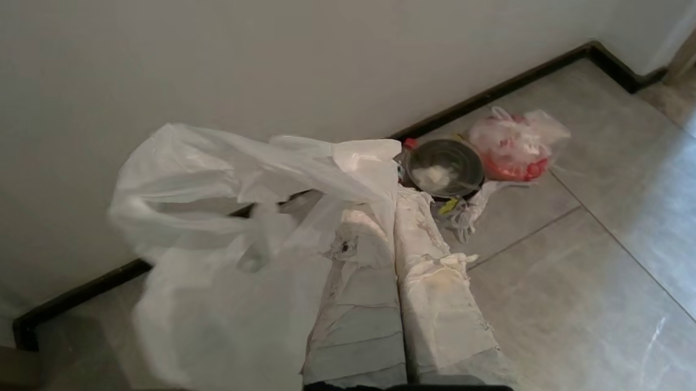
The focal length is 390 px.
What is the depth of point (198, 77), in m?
0.615
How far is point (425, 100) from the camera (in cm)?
96.8
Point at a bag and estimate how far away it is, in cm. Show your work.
Pixel: (518, 141)
Opposite edges: (516, 180), (520, 116)
Span in pixels = sqrt((520 - 516)^2 + (180 - 116)^2) = 64 px
Actual span ≈ 14.8 cm
Depth = focal length * actual span / span in pixels = 390 * 14.8 / 64 = 90.2 cm
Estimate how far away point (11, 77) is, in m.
0.490
